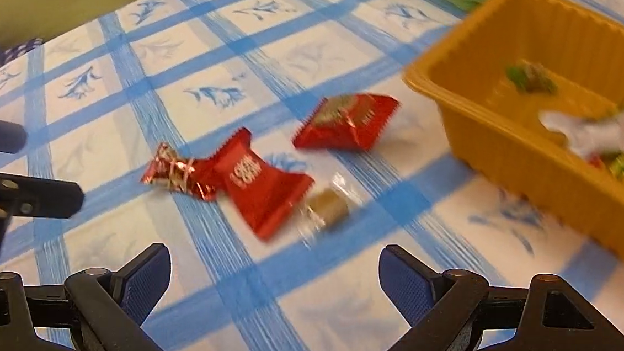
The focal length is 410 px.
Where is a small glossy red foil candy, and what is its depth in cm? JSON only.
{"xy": [350, 122], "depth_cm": 25.8}
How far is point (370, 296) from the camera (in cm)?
21.1
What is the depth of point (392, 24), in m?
0.395
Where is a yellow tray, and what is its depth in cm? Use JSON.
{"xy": [598, 63], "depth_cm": 27.2}
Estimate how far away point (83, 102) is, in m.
0.382
